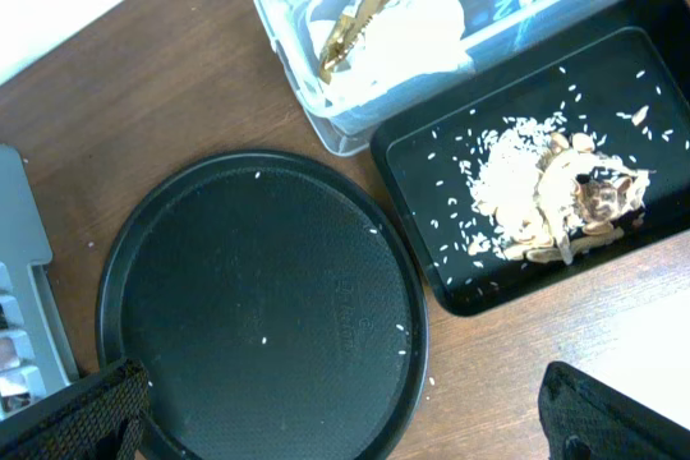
the black rectangular tray at 635,56 left or right of hand ... Right.
wrist cam up-down from the gripper axis to the black rectangular tray at 635,56 ... 5.9 centimeters up.
end effector approach offset of the black rectangular tray at 635,56 ... 32.3 centimeters.
